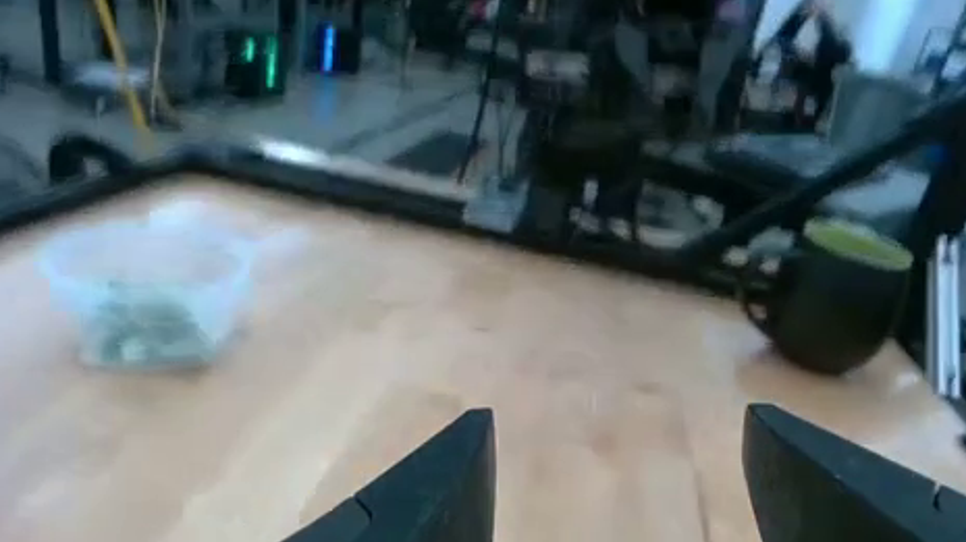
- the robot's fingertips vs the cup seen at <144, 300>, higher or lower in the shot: lower
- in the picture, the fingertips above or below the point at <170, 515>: above
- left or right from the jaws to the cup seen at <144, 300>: left
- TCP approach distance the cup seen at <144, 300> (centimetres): 22
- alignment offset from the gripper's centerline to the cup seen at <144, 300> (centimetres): 22 left and 6 down
